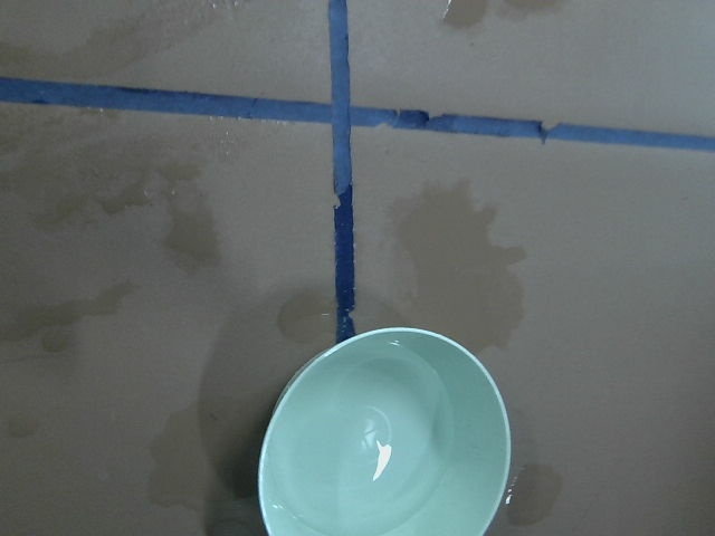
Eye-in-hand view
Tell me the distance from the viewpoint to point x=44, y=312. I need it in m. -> 0.219 metres
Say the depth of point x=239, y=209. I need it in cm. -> 24.6 centimetres
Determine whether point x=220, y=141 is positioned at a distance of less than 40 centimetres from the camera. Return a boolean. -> True
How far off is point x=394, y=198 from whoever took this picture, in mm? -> 273 millimetres
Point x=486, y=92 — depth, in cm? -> 29.1 centimetres
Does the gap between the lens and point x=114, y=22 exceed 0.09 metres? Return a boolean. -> True
